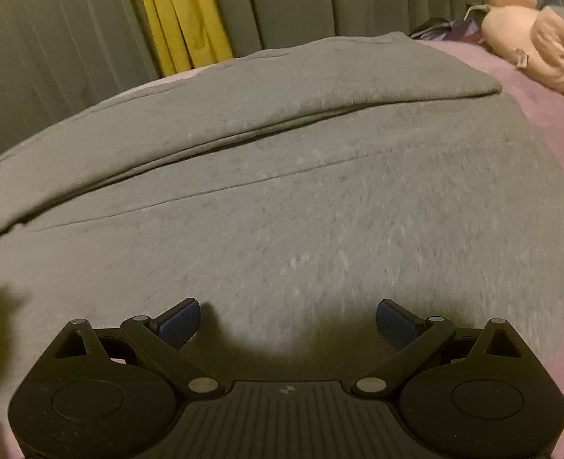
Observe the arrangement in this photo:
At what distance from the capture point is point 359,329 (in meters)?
0.129

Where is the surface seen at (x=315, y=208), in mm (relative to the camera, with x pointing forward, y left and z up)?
(168, -20, 13)

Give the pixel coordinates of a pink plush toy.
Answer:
[543, 48]

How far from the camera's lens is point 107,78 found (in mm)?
841

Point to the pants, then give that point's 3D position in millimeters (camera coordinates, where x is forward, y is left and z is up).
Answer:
(303,211), at (167, -12, 10)

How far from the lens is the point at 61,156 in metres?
0.252

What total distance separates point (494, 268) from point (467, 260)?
0.063ft

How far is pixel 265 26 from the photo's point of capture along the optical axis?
878 millimetres

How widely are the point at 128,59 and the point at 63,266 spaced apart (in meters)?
1.014

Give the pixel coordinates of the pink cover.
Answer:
(551, 121)

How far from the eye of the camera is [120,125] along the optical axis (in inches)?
10.36

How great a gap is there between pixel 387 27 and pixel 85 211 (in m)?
1.268

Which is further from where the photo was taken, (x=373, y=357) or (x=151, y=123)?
(x=151, y=123)

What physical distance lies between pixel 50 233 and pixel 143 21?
0.956 m

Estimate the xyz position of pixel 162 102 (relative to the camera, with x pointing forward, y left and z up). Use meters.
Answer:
(0.279, 0.135, 0.144)

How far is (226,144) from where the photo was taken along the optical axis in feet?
0.715

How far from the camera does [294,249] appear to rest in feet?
0.504

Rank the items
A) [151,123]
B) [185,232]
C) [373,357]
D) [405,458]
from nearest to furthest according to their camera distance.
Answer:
[405,458], [373,357], [185,232], [151,123]

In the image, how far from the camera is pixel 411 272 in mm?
137

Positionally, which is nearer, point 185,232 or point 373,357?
point 373,357
